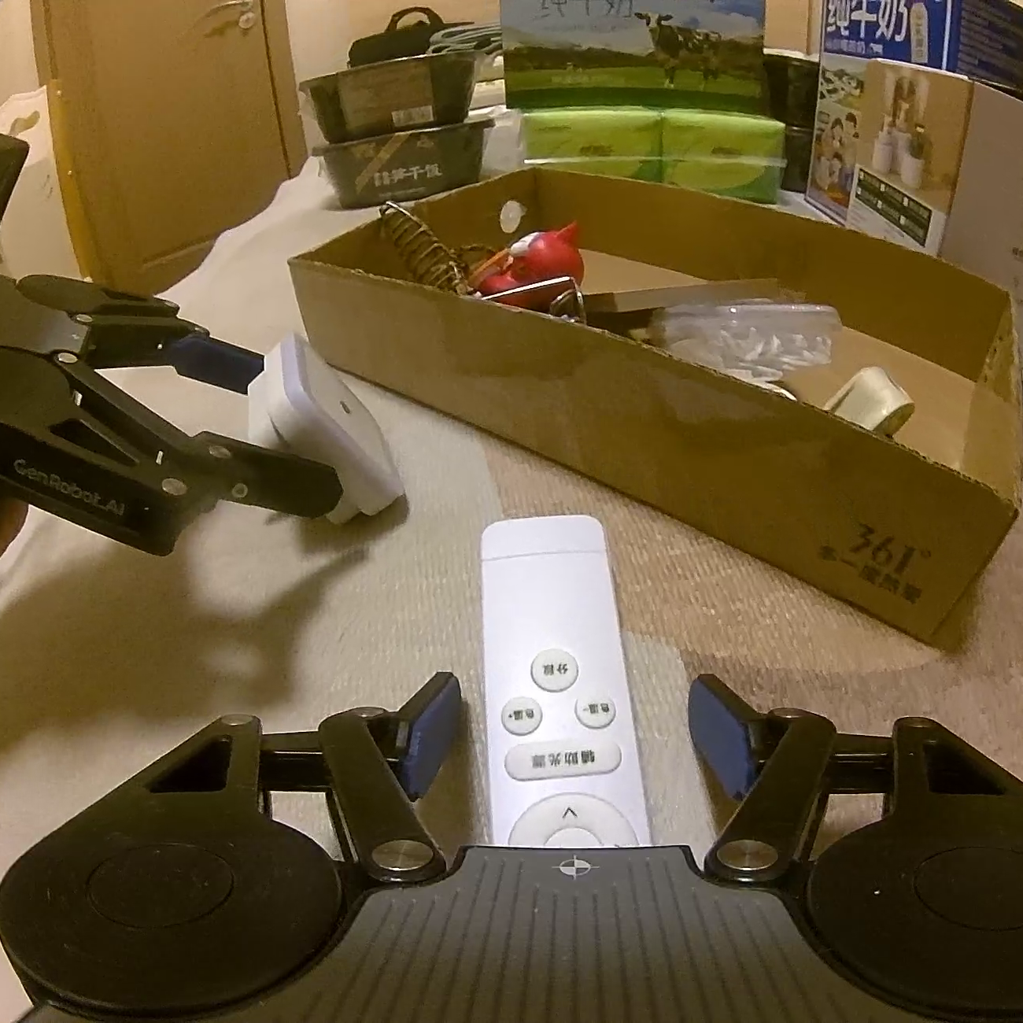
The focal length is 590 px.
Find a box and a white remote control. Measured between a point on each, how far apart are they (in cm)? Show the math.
Box: at (733, 441), depth ≈ 17.1 cm
White remote control: at (560, 677), depth ≈ 15.1 cm
Difference across the image ≈ 8.3 cm
Depth difference = 17.1 - 15.1 = 2.0 cm
Straight-line distance = √(difference across the image² + depth difference²) = √(8.3² + 2.0²) = 8.5 cm
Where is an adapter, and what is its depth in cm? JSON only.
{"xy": [332, 430], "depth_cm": 17.8}
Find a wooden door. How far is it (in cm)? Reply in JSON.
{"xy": [167, 119], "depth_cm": 108.8}
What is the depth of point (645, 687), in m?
0.17
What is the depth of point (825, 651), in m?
0.17
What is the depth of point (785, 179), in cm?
54.9
